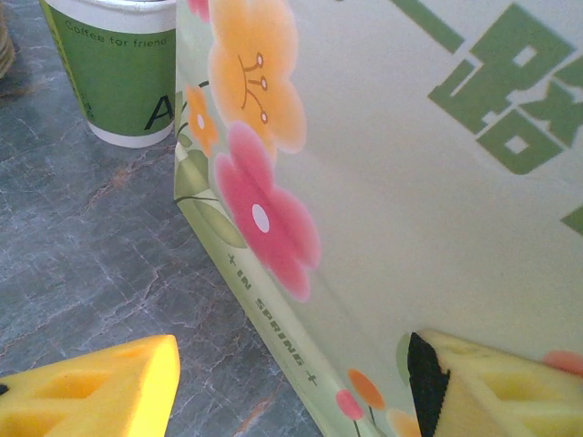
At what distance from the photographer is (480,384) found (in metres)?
0.064

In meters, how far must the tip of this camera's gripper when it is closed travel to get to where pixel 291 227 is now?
0.047

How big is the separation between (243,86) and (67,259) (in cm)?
15.2

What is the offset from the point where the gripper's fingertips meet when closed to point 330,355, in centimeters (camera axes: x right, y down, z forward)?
(1.6, 2.0, 5.0)

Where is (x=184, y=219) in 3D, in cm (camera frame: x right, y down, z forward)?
(-6.7, 0.0, 23.5)

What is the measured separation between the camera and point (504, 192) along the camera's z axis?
0.064 metres

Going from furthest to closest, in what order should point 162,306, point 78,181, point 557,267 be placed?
1. point 78,181
2. point 162,306
3. point 557,267

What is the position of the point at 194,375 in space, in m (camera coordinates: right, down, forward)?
(-0.049, 0.082, 0.188)

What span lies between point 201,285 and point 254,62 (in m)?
0.144

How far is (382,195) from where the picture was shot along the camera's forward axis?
0.086 m

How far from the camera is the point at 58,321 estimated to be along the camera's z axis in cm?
18.3

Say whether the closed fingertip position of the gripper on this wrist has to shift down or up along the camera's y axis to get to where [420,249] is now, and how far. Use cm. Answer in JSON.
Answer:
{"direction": "up", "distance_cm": 2.8}

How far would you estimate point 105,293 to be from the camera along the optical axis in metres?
0.197

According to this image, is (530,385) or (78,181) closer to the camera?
(530,385)

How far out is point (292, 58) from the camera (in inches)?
3.71

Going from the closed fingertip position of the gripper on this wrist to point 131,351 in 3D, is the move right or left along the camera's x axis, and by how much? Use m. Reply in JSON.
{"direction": "left", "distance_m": 0.036}

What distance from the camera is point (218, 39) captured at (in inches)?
4.77

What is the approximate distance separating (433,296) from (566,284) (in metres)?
0.028

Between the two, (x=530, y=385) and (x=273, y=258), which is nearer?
(x=530, y=385)

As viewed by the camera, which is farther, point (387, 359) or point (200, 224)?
point (200, 224)

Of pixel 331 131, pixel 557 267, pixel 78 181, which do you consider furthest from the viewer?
pixel 78 181

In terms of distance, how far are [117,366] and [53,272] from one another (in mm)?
153

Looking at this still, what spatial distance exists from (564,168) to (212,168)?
0.137 meters

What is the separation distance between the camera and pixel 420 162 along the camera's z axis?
0.075 meters

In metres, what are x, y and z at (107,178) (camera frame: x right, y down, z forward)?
(-0.118, -0.027, 0.235)

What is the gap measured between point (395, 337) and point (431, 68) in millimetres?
72

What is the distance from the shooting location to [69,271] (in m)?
0.198
